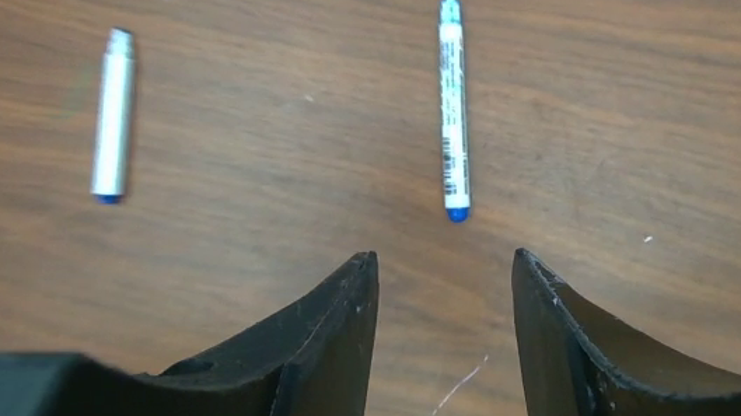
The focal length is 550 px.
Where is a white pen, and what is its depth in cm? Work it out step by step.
Location: (118, 76)
Endpoints: (107, 204), (122, 29)
Size in pixels = √((122 - 107)² + (204 - 29)²) = 176 px
Real size ≈ 8.5 cm
Depth = focal length · real size / size in pixels = 550 · 8.5 / 176 = 26.6 cm
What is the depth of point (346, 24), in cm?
26.8
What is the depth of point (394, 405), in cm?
27.6
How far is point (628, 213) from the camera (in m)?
0.273
